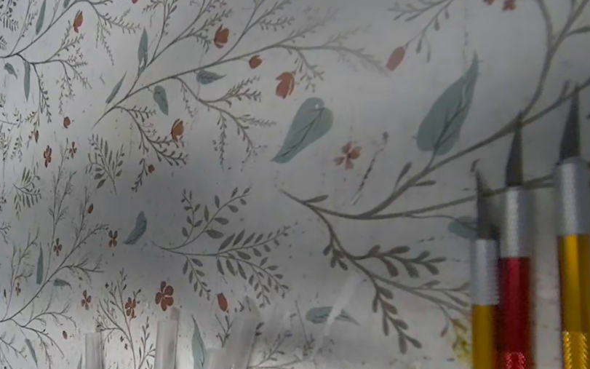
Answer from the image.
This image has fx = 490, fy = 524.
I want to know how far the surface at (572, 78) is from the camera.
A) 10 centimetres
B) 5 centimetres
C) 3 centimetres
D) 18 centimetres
D
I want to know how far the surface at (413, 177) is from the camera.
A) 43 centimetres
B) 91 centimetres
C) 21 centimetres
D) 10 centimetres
C
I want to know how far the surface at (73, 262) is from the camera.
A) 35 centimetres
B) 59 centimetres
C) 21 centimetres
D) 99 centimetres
A
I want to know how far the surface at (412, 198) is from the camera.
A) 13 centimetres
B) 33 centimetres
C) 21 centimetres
C
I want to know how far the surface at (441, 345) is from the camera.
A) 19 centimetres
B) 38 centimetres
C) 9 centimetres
A
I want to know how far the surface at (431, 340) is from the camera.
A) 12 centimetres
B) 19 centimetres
B
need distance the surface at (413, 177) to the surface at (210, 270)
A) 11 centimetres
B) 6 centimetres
A
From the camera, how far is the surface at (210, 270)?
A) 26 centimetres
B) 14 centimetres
A
